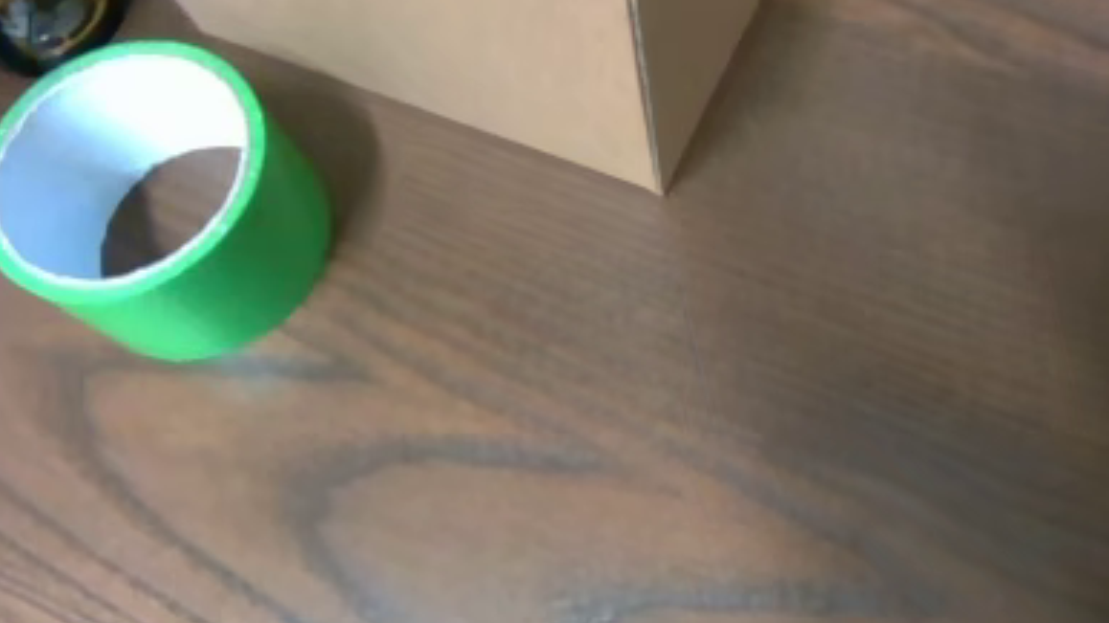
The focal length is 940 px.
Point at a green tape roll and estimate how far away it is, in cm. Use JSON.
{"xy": [147, 101], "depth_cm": 30.3}
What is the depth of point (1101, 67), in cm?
32.0
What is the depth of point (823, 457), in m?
0.283
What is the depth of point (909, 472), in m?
0.280
